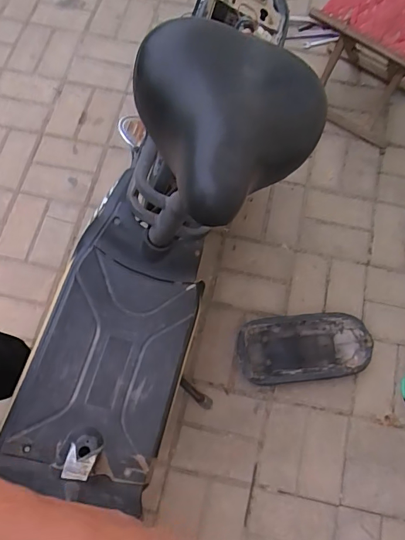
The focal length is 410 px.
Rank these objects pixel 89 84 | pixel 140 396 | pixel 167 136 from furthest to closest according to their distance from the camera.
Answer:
pixel 89 84 → pixel 140 396 → pixel 167 136

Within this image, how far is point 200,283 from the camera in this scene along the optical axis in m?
0.867

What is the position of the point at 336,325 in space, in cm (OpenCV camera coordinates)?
(34.6, 14.5, 104.8)

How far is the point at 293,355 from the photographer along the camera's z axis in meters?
1.029

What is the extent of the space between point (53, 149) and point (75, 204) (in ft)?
0.719

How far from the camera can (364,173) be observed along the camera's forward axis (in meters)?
1.271

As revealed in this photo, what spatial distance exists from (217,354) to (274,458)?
0.920 feet

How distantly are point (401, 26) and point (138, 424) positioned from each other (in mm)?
1218

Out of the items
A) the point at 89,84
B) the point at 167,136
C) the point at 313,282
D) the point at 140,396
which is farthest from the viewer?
the point at 89,84

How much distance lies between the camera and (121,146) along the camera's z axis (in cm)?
131.8

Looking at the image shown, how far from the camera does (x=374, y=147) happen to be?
1.290 metres

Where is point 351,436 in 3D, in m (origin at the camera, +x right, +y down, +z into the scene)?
(0.363, 0.406, 0.985)

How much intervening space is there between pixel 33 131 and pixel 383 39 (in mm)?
1051

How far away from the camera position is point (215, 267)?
1.130 meters

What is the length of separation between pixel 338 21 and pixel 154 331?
0.929 m

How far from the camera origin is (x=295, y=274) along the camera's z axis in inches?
44.80

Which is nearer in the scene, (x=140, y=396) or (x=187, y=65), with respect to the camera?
(x=187, y=65)

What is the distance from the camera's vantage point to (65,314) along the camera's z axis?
0.746 m

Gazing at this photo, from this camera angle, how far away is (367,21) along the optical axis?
3.637 feet

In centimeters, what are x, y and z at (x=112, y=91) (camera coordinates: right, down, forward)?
(-29.9, -59.2, 140.2)

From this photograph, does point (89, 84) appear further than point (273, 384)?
Yes

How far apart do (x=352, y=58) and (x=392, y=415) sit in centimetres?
110.5

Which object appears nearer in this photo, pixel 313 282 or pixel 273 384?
pixel 273 384
